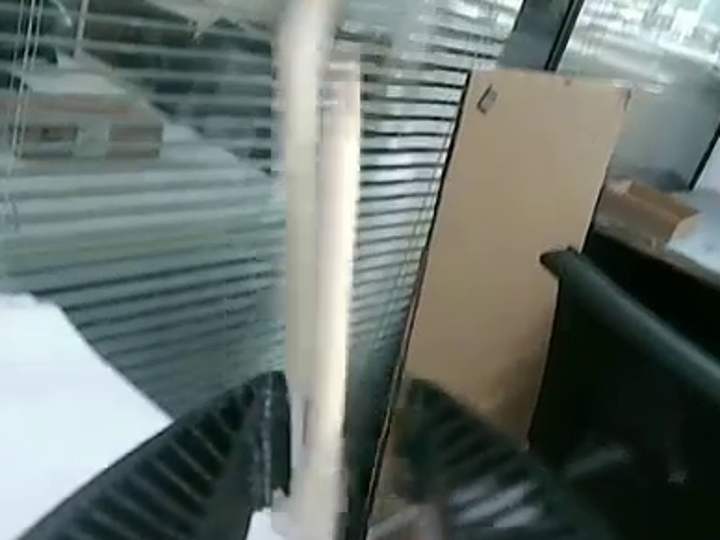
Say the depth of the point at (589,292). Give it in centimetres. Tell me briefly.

Depth: 57.4 cm.

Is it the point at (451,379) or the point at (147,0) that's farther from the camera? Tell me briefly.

It would be the point at (451,379).

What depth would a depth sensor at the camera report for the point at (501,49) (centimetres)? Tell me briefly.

The camera is 116.1 cm from the point at (501,49).

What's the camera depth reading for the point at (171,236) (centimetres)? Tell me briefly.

86.2 cm or so.

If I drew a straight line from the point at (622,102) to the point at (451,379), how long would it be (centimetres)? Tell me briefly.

Around 56.9 cm.

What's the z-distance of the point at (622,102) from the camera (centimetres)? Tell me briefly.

The depth is 144.2 cm.

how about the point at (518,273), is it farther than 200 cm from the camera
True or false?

false

